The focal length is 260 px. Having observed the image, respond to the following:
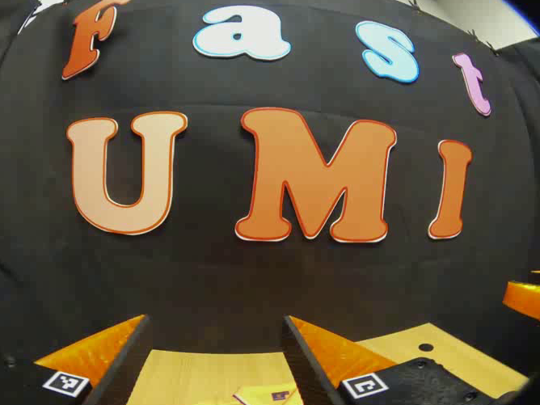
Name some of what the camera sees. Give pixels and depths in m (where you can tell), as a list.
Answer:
- table (453, 358)
- black cloth wall (202, 276): 0.561 m

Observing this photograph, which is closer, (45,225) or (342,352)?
(342,352)

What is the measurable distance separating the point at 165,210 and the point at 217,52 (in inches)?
17.33

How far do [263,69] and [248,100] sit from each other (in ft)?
0.320

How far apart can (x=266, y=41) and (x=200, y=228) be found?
0.524 metres

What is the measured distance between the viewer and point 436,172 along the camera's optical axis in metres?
0.523

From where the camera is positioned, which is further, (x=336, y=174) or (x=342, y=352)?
(x=336, y=174)

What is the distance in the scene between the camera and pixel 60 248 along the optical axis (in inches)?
19.69

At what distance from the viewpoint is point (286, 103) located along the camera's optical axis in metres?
0.521

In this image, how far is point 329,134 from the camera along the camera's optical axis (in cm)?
52.6

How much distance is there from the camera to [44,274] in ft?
1.510

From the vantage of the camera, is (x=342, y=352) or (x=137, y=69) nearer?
(x=342, y=352)

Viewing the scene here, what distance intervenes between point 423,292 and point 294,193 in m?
0.464

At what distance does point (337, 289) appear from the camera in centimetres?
57.9

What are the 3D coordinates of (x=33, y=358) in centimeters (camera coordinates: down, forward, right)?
(52.9, 36.6, -64.8)

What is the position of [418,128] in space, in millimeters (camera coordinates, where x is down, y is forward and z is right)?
(-192, 514, 358)

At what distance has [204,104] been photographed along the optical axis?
0.515 meters

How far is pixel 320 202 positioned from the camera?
0.544 metres
